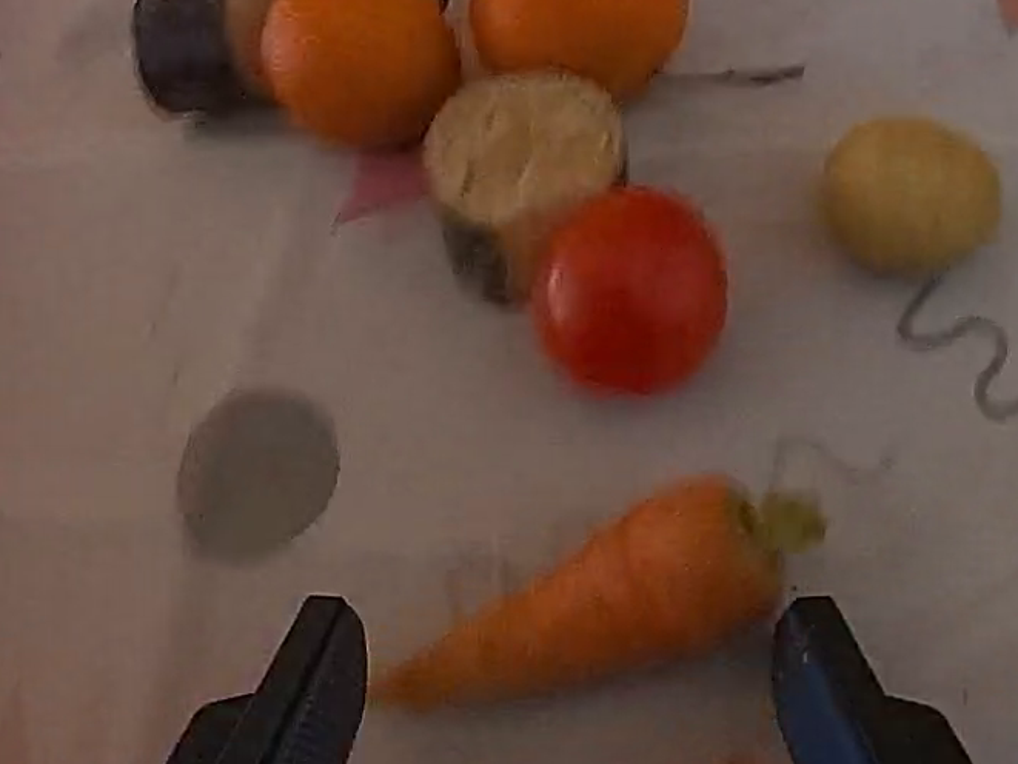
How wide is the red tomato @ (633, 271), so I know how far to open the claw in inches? 1.1
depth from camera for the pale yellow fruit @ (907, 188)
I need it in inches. 5.3
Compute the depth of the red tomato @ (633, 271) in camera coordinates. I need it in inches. 5.2
